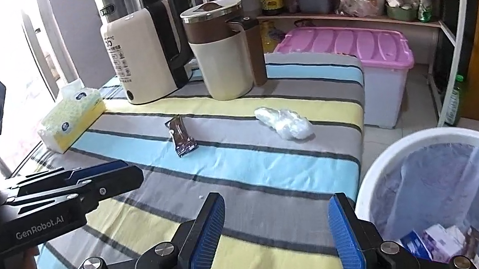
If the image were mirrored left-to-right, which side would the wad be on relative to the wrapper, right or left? left
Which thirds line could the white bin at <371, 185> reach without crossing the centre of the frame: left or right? right
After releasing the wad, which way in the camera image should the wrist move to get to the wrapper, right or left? left
